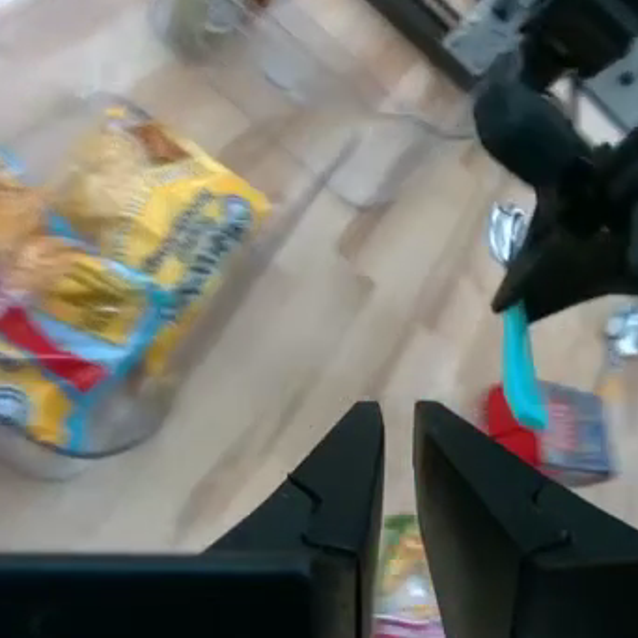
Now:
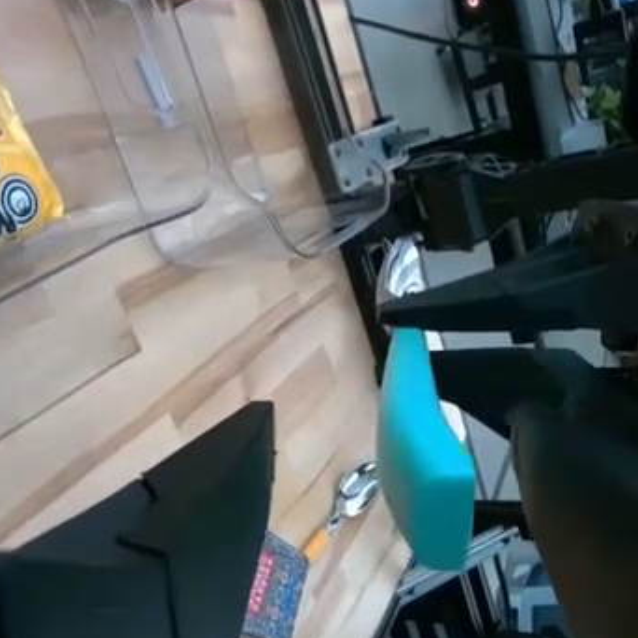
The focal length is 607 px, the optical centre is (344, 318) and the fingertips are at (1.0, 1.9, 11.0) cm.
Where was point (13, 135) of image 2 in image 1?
[211, 168]
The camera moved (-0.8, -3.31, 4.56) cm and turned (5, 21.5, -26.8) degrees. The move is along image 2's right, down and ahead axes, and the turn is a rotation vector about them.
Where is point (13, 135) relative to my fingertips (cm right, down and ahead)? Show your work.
Match in image 1: (211, 168)
Lens distortion: small
Without the rotation = (211, 168) rotated by (-5, -21.5, 26.8) degrees = (40, 99)
Shift in y = 99 - 135 = -36 px
Pixels from centre = 99 - 318 = -219 px
Depth = (focal length * move down - pixels from centre * move ahead) / shift = (607 * (-3.31) - (-219) * 4.56) / (-36) = (-2009.17 - (-998.64)) / (-36) = -1010.53 / (-36) = 28.1 cm
Right of the camera: about -15.5 cm
Down from the camera: about -8.6 cm
From the fingertips = (right, down, depth) - fingertips = (-15.5, -8.6, 28.1) - (1.0, 1.9, 11.0) = (-16.5, -10.5, 17.1) cm
Is that point where the fingertips would close? no
